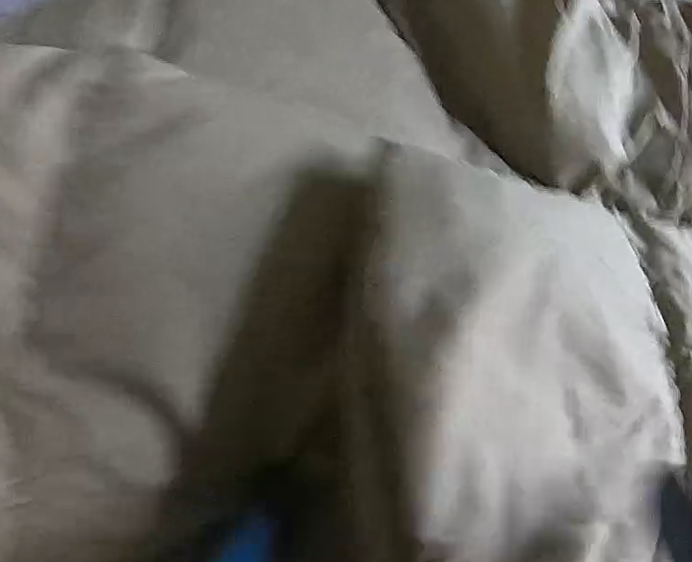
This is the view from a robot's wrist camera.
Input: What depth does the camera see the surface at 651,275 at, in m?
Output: about 0.155 metres
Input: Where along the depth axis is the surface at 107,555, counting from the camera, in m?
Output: about 0.093 metres
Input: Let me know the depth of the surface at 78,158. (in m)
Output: about 0.113 metres
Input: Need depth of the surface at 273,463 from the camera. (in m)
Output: about 0.112 metres
